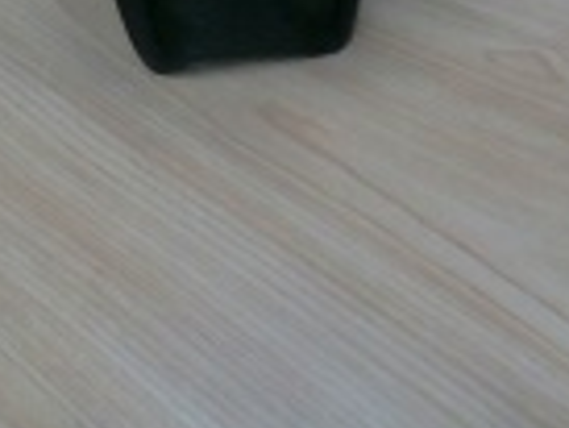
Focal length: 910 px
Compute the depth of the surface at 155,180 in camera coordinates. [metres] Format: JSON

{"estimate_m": 0.214}

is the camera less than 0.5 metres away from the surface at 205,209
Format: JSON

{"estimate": true}

